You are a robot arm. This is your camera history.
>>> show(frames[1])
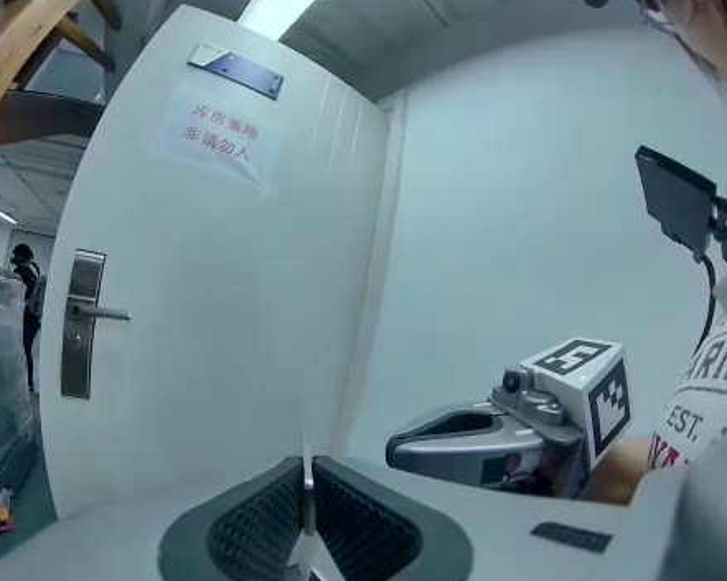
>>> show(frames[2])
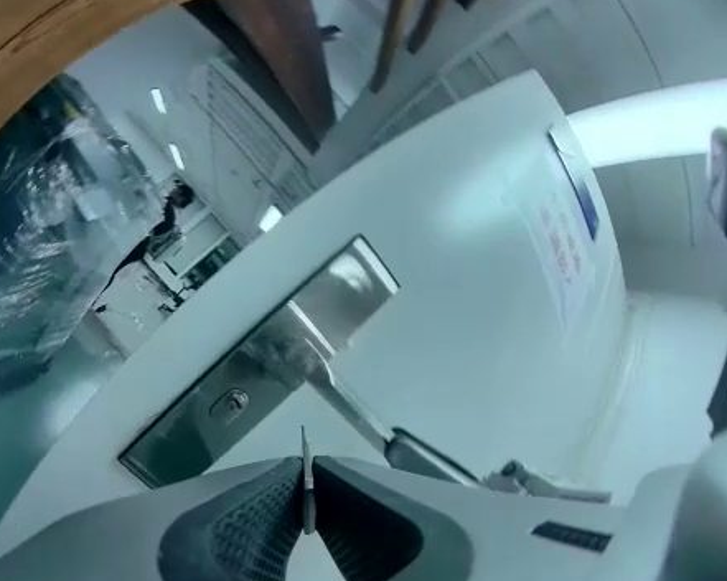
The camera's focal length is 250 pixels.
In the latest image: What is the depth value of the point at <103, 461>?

About 0.119 meters

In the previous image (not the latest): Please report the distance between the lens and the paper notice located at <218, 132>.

About 0.565 meters

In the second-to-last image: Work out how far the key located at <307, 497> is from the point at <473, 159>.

About 0.928 meters

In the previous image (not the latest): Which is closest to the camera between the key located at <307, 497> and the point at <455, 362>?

The key located at <307, 497>

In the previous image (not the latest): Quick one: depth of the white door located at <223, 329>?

About 0.559 meters

